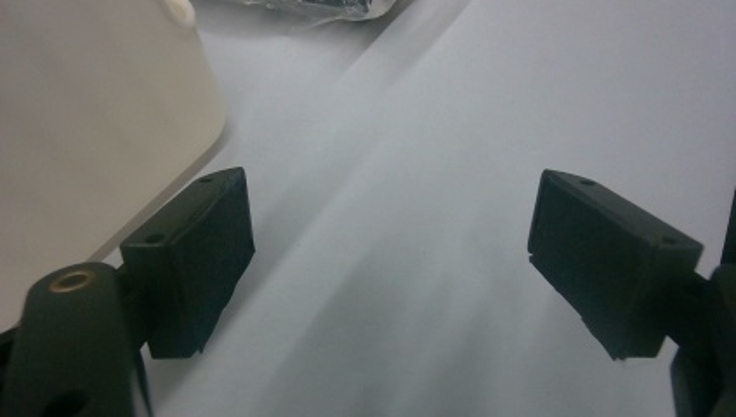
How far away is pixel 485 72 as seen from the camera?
0.593 ft

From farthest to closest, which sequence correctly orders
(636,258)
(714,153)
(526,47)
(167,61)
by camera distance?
(526,47)
(714,153)
(167,61)
(636,258)

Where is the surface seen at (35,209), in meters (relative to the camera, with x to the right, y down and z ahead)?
(-0.095, 0.000, 0.107)

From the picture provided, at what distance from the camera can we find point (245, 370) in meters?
0.12

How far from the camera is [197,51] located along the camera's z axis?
0.427 ft

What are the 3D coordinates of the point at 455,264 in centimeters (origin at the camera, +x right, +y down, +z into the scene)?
(3.0, 1.9, 13.0)

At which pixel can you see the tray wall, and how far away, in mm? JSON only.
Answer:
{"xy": [94, 122], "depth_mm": 110}

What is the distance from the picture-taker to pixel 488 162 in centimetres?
15.3

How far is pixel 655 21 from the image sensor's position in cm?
19.4

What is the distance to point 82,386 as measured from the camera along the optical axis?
4.7cm

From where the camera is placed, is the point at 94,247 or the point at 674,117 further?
the point at 674,117

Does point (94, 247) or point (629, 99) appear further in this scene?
point (629, 99)

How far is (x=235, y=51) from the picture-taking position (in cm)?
20.3

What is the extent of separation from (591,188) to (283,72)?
0.504 feet

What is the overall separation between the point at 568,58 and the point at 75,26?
0.20 metres

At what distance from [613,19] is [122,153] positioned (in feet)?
0.78

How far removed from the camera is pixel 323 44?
0.658 feet

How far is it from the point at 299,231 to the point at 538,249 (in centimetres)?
8.2
